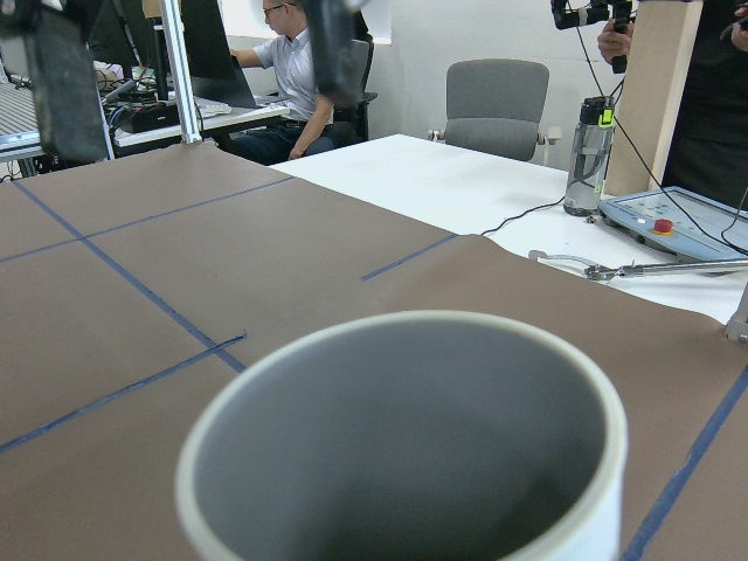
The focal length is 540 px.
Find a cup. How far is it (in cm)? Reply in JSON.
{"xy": [409, 435], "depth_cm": 15.3}
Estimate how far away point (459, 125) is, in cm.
241.3
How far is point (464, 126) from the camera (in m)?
2.40
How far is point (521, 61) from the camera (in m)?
2.29
